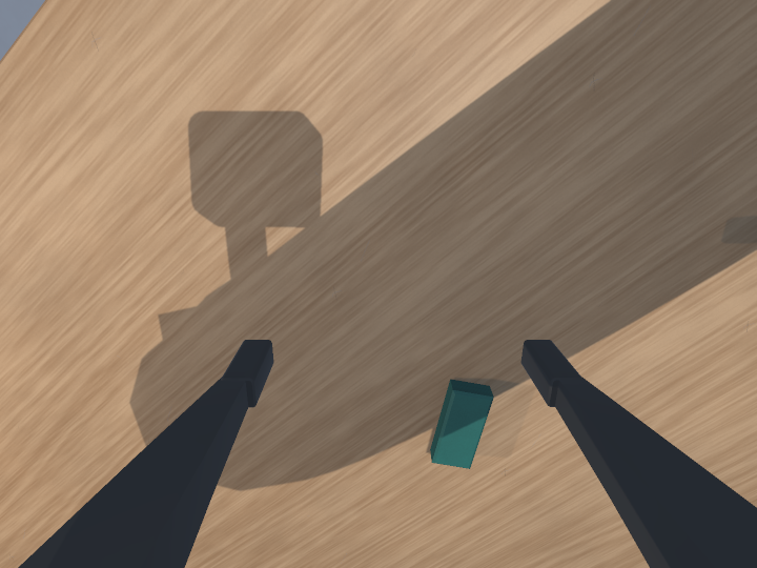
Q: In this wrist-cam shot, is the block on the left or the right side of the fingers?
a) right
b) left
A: a) right
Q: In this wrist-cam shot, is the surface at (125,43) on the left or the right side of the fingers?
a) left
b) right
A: a) left
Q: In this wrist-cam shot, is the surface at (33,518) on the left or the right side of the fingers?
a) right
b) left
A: b) left
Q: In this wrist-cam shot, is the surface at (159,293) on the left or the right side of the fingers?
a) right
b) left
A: b) left
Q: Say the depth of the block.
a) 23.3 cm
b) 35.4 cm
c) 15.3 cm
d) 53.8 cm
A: a) 23.3 cm
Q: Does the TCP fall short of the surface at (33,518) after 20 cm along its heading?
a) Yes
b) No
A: b) No
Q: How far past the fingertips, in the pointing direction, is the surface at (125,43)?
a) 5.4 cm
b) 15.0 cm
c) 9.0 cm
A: c) 9.0 cm
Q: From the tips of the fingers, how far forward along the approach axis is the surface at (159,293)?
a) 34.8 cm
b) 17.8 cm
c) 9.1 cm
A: c) 9.1 cm
